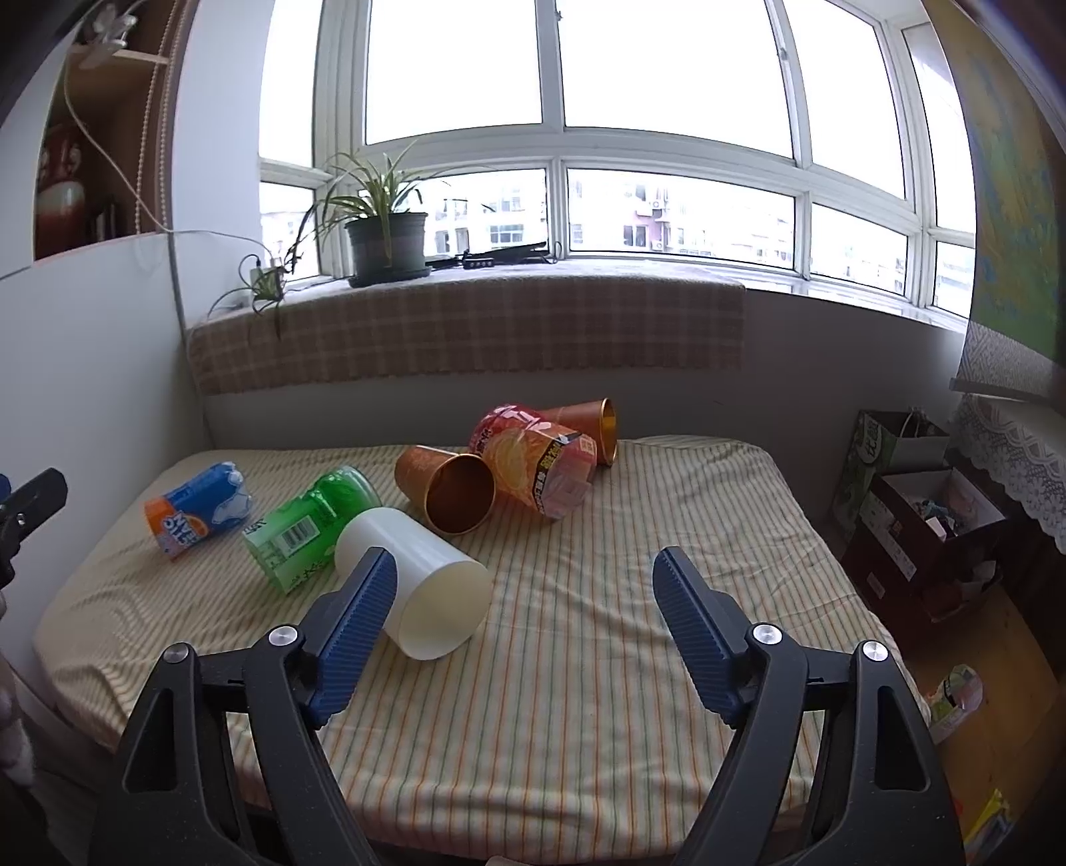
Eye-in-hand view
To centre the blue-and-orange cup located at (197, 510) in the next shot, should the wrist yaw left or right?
left
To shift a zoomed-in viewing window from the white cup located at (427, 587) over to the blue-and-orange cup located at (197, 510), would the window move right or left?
left
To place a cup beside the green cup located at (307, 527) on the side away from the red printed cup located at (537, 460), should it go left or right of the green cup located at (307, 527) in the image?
left
